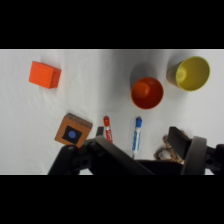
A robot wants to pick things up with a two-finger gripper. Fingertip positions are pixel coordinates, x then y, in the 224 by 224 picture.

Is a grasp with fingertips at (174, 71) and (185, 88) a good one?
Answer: No

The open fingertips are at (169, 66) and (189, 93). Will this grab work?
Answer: Yes

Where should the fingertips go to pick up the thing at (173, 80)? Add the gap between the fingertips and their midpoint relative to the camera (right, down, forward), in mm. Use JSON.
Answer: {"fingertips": [[184, 92], [187, 56]], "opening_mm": 90, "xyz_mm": [190, -99, 311]}

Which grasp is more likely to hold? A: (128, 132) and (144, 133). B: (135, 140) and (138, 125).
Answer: A

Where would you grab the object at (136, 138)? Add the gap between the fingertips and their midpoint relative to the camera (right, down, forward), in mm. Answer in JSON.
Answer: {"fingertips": [[130, 135], [142, 135]], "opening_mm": 40, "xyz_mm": [82, 74, 409]}

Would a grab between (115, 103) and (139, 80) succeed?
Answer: No

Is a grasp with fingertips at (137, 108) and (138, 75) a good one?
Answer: Yes

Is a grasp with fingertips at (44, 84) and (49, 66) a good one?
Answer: No

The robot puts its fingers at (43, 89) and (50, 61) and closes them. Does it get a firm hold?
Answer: Yes

